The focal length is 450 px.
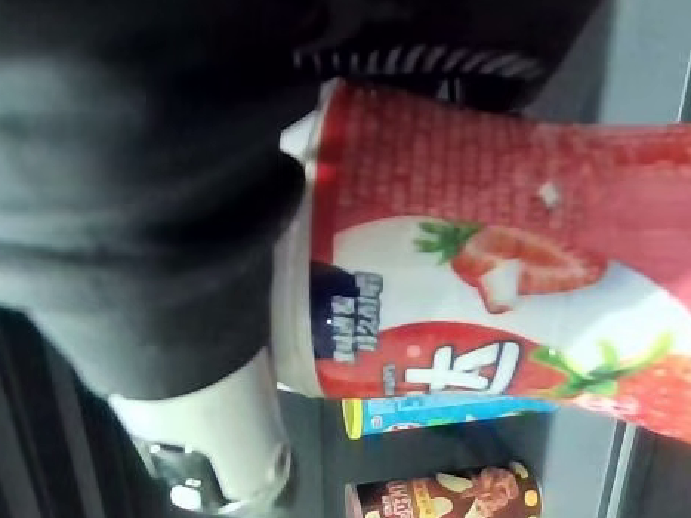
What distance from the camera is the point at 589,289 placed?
7.5cm

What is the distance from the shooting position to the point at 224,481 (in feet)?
0.253

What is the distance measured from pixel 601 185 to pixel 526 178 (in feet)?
0.040

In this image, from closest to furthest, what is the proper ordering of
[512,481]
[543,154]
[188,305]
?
1. [188,305]
2. [543,154]
3. [512,481]

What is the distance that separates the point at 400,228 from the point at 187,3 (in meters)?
0.043

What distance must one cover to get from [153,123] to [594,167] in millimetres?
69

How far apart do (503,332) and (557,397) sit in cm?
2.0

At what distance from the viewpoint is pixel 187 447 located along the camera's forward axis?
0.073 m

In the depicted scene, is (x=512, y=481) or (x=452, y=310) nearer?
(x=452, y=310)

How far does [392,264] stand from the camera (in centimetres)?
7.4

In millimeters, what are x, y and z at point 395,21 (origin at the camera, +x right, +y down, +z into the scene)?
(8, -36, 72)

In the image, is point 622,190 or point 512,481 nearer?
point 622,190

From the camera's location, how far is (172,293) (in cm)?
5.6

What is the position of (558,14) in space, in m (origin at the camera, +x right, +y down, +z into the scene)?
(0.035, -0.040, 0.079)

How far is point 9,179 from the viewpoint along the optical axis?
0.160 ft

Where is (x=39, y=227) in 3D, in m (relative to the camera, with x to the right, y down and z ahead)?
(-0.037, -0.004, 0.053)

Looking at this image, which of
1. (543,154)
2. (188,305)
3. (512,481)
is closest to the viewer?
(188,305)

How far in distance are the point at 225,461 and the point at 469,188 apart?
62 mm

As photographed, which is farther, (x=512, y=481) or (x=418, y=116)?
(x=512, y=481)

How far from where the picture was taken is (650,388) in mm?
78

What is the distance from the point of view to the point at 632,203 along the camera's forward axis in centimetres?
7.5

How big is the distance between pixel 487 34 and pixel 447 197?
2.8cm

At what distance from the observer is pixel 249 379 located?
71mm
